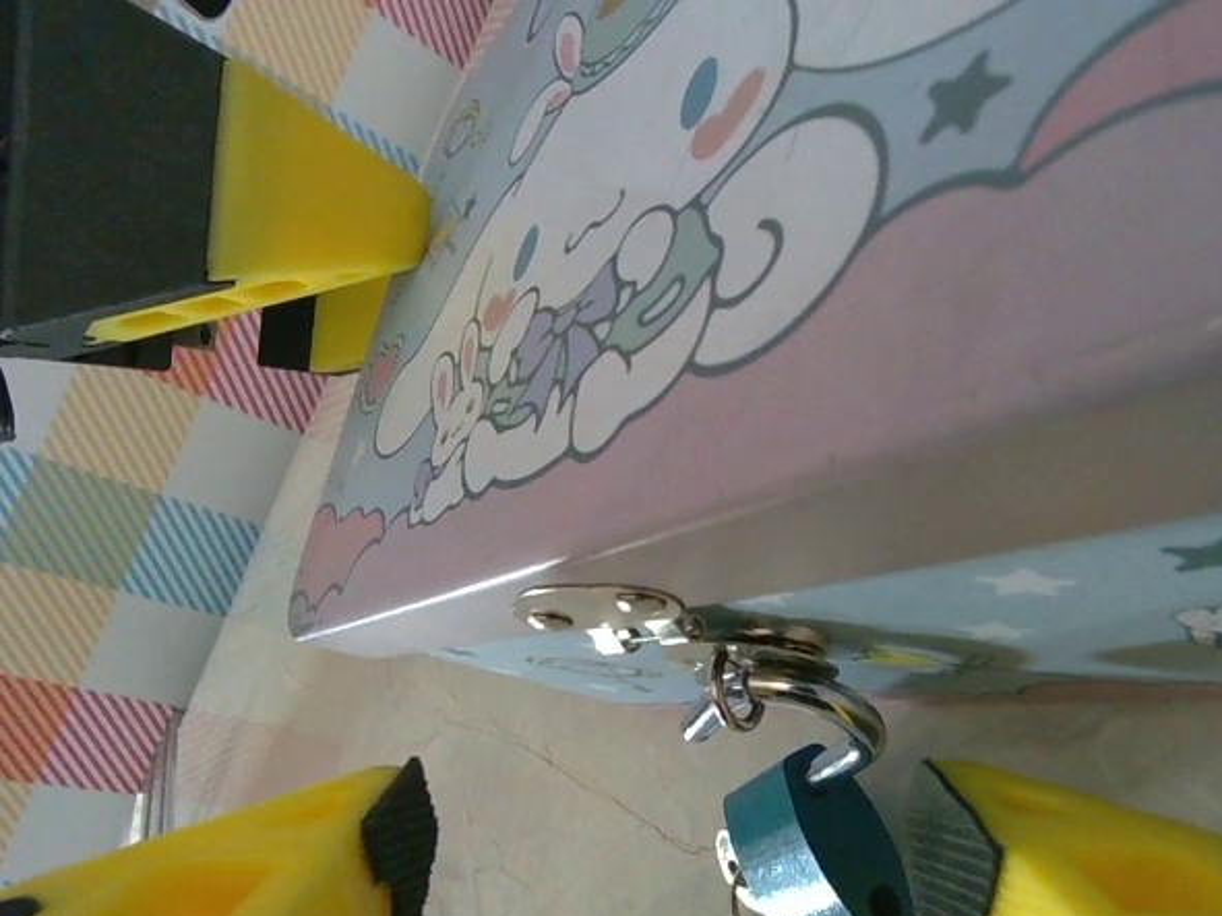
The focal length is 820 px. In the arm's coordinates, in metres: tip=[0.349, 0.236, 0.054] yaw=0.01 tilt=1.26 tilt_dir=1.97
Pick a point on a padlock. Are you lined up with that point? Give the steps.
Padlock: pixel (811, 857)
Where the gripper would land, going straight down: (811, 837)
Offset right in the image ≈ 0.000 m
Offset up in the image ≈ -0.002 m
Image right, in the arm's axes = (cos(yaw), sin(yaw)) = (cos(0.01), sin(0.01)) = (1.000, 0.010)
Image up, in the arm's axes = (-sin(yaw), cos(yaw)) = (-0.010, 1.000)
Move = offset right * image right + offset up * image up = 0.000 * (1.000, 0.010) + (-0.002) * (-0.010, 1.000) = (0.000, -0.002) m
Goal = tip + move = (0.349, 0.236) + (0.000, -0.002) = (0.349, 0.234) m
Length of the move = sqrt(0.000^2 + (-0.002)^2) = 0.002 m
Lined up (within 0.02 m)? 0.002 < 0.02, so yes
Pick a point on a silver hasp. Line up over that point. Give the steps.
Silver hasp: pixel (604, 608)
Where the gripper would land, going straight down: (811, 837)
Offset right in the image ≈ 0.013 m (measured parallel to the ground, though from here the point appears left of the landing spot)
Offset up in the image ≈ 0.014 m
Image right, in the arm's axes = (cos(yaw), sin(yaw)) = (cos(0.01), sin(0.01)) = (1.000, 0.010)
Image up, in the arm's axes = (-sin(yaw), cos(yaw)) = (-0.010, 1.000)
Move = offset right * image right + offset up * image up = 0.013 * (1.000, 0.010) + 0.014 * (-0.010, 1.000) = (0.013, 0.014) m
Goal = tip + move = (0.349, 0.236) + (0.013, 0.014) = (0.362, 0.250) m
Length of the move = sqrt(0.013^2 + 0.014^2) = 0.019 m
Lined up before moving (within 0.02 m)? 0.019 < 0.02, so yes
